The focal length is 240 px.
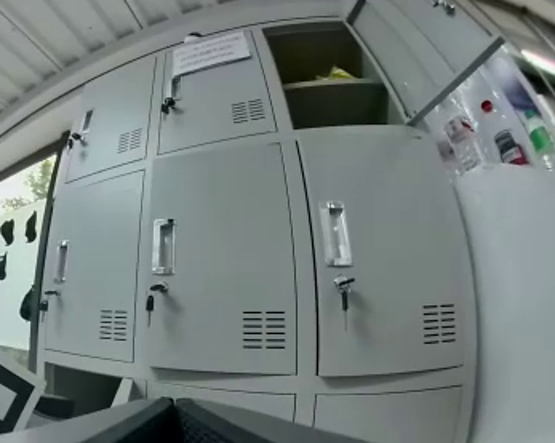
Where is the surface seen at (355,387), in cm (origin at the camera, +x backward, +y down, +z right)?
(-33.2, 23.9, 13.8)

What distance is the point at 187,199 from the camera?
0.44 m

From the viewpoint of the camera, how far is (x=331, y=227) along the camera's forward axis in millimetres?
420

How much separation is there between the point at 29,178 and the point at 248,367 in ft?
7.96

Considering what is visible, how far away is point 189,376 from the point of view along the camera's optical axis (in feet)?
1.06

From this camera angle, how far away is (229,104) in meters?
0.55

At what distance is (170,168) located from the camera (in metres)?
0.47

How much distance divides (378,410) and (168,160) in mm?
587

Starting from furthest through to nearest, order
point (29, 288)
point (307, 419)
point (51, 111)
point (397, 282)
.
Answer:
point (51, 111)
point (29, 288)
point (397, 282)
point (307, 419)

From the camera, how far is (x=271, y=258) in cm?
40.2

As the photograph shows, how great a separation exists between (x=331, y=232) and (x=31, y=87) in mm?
2406

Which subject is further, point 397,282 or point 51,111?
point 51,111

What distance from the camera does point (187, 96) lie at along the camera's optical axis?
22.20 inches

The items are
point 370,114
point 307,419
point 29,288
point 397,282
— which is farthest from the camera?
point 29,288

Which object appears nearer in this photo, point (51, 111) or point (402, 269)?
point (402, 269)

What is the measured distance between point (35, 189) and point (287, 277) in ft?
7.23

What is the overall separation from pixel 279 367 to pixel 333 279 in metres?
0.16

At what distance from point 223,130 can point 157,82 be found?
0.29 meters

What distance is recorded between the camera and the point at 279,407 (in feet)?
1.03

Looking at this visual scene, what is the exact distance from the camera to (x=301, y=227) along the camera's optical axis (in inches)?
16.73

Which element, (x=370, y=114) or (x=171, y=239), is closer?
(x=171, y=239)

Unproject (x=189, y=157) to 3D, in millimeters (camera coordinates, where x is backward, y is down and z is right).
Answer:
(-478, -137, -169)

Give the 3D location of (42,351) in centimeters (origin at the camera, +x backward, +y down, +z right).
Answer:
(-30.9, 27.6, -50.7)
